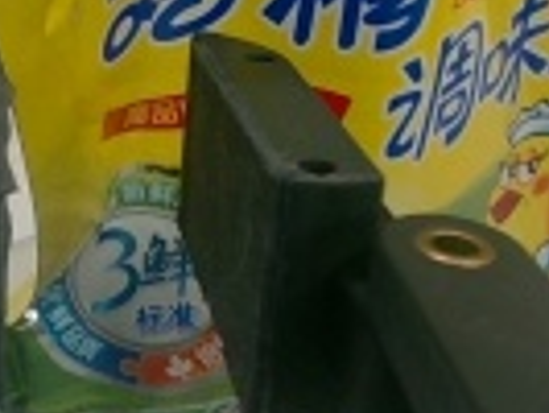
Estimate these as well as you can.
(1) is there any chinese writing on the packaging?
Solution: yes, there are chinese characters printed on it.
(2) Guess how far the pouch near (406,14) is from the lens. I need it in centimeters. Answer in a sentence.
Solution: Its depth is about 12.7 centimetres.
(3) does the surface at (154,59) sit further than 4 centimetres away from the lens
Solution: yes
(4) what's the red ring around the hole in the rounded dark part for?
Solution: the ring is gold-coloured, not red
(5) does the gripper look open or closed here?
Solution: can't tell from this view
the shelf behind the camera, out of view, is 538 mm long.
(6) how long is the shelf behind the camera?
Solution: it's 538 mm long.
(7) What's the camera's distance to the surface at (249,386) (centimeters)? Tell me briefly.
Solution: 8.8 centimetres, roughly.
